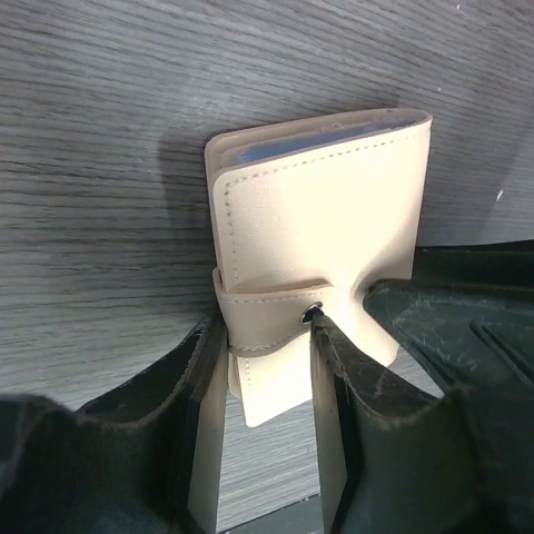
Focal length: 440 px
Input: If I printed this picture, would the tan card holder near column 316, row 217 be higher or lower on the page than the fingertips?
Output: higher
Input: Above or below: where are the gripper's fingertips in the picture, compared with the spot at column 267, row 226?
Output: below
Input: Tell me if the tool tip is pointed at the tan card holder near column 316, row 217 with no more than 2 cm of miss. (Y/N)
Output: N
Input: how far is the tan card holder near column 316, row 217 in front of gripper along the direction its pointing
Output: 0.5 in
